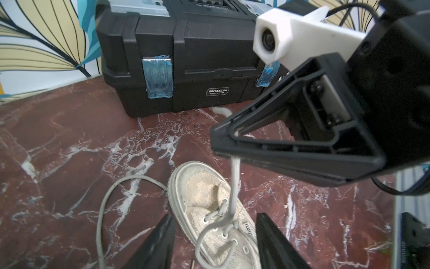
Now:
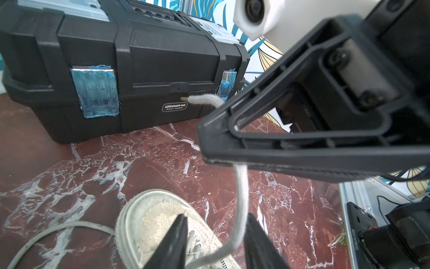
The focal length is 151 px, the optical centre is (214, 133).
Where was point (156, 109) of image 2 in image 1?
[201, 93]
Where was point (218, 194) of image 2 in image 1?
[250, 175]
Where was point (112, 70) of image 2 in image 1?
[170, 59]
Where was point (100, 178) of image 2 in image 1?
[157, 146]
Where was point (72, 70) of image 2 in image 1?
[143, 60]
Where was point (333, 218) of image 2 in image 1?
[378, 224]
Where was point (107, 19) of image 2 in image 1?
[168, 15]
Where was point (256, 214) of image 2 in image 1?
[285, 200]
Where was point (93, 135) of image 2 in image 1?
[152, 112]
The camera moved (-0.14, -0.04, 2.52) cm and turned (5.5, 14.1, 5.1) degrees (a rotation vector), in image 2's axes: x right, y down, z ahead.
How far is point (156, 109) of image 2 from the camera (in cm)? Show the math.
In image 1: (201, 93)
Lens distortion: small
Corrected for the turn = (201, 93) rotated by (-5.5, -14.1, -5.1) degrees = (160, 109)
Disparity in x = 160 − 156 = 4 px, too small to triangulate
Depth ≈ 30.7 cm
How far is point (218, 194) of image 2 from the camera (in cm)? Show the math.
In image 1: (250, 175)
Lens distortion: small, but non-square pixels can throw off triangulation
Depth ≈ 29.4 cm
